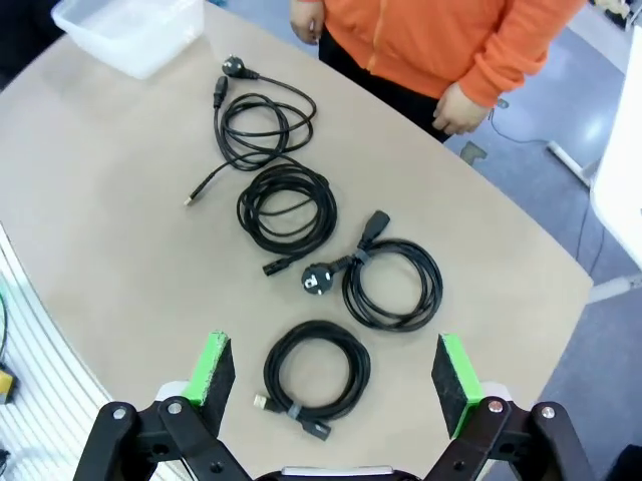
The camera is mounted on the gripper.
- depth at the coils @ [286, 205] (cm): 49.0
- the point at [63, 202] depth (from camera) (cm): 47.8
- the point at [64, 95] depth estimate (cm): 54.7
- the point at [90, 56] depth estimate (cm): 58.1
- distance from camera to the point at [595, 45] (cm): 204.9
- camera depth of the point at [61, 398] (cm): 51.6
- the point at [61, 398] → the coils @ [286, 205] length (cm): 55.7
